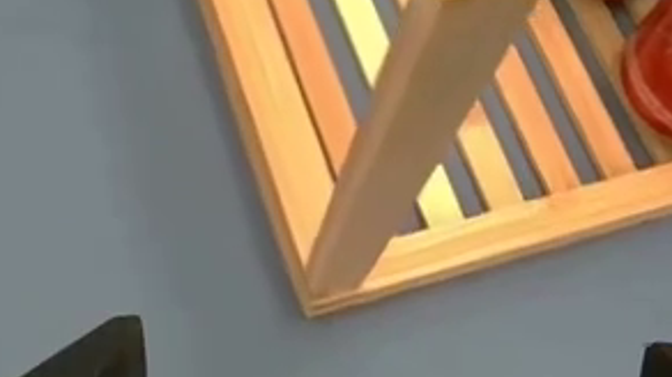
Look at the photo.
Input: Estimate how far from the lens the point at (627, 263) is.
(a) 192 mm
(b) 283 mm
Output: (b)
Input: Is the point at (321, 217) further back in the scene than the point at (629, 51)?
(a) Yes
(b) No
Output: (b)
Input: Do you think the point at (162, 102) or the point at (51, 279) is closer to the camera?
(a) the point at (51, 279)
(b) the point at (162, 102)
Output: (a)
Input: If I drew a straight line from the point at (51, 279) to the point at (629, 51), how long would it be?
(a) 237 mm
(b) 114 mm
(c) 55 mm
Output: (a)
Input: the depth at the point at (224, 44)?
(a) 103 mm
(b) 270 mm
(c) 167 mm
(d) 64 mm
Output: (b)
